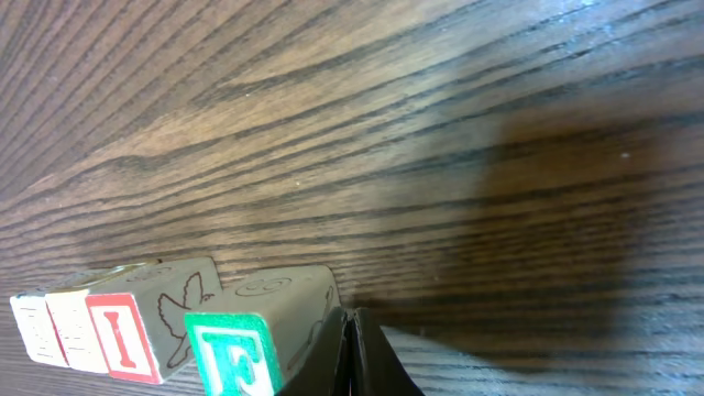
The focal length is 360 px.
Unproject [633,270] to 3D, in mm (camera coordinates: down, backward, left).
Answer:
(15, -72, -58)

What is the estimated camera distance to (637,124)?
67 millimetres

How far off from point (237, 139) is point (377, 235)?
0.177 feet

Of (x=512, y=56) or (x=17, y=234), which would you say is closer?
(x=512, y=56)

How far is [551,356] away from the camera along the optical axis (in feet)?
0.271

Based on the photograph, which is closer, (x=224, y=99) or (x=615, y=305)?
(x=615, y=305)

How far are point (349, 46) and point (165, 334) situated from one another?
10.0cm

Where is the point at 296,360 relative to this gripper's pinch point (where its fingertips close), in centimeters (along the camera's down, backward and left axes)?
(0.6, 0.6, 1.3)

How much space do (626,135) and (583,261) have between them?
2.7 cm

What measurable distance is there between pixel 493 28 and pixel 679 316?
0.069 m

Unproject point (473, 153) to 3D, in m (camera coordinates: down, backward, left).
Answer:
(-0.010, -0.081, -0.028)

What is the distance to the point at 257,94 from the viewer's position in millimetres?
105

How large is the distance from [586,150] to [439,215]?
0.110 feet

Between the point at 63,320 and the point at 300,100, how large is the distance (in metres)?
0.118

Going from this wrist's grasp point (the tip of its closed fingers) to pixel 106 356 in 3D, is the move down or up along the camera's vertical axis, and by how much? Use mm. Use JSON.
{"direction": "down", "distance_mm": 19}

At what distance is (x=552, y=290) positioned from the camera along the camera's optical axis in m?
0.080

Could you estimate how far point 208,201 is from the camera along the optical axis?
0.124 m

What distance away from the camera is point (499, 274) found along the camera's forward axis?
0.276 ft

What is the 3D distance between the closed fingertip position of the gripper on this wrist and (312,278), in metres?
0.016

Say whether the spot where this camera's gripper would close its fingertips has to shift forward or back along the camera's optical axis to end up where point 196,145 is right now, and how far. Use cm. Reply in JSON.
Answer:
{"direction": "forward", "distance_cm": 2.6}

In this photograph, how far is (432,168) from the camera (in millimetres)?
86

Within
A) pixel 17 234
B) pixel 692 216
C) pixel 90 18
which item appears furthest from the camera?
pixel 17 234

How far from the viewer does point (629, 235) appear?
0.071 metres

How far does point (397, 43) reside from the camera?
0.084 meters

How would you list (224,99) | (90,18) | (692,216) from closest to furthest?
(692,216)
(224,99)
(90,18)

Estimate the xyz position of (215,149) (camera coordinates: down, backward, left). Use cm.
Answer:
(-1.6, -11.7, 4.4)

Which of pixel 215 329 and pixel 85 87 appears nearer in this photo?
pixel 215 329
